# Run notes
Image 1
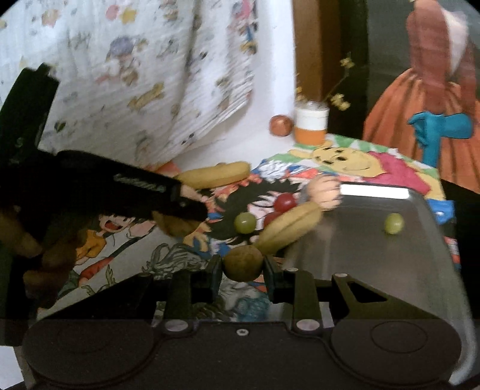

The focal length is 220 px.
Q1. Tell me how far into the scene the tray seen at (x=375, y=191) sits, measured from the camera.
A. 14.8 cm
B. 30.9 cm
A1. B

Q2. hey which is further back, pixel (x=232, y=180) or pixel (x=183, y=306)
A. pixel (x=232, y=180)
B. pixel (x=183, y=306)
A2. A

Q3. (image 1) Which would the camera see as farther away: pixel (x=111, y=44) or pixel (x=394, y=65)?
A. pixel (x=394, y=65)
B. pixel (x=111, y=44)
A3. A

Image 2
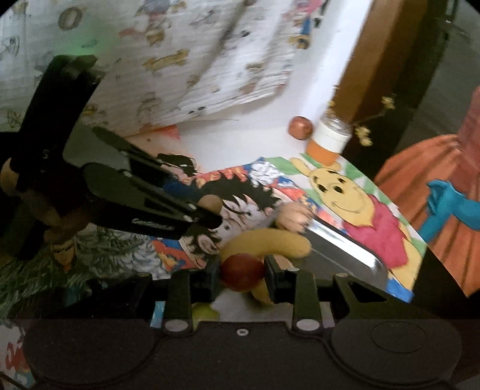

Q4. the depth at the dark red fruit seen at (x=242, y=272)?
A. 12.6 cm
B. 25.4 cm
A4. A

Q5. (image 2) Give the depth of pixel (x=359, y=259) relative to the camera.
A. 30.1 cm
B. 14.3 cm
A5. A

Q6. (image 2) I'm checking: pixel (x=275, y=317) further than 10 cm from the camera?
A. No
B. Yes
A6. B

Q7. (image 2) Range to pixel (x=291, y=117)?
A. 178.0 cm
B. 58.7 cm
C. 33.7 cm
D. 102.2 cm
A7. B

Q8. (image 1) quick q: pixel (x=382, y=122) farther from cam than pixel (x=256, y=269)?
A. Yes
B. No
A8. A

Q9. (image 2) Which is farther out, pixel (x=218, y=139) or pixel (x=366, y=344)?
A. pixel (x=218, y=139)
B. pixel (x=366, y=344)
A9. A

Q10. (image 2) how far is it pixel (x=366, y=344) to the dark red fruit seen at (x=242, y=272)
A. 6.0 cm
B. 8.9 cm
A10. B

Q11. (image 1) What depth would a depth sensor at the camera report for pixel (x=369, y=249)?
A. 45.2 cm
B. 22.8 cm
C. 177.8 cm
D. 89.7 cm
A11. B

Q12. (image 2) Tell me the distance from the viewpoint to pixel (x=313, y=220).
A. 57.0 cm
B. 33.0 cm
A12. B

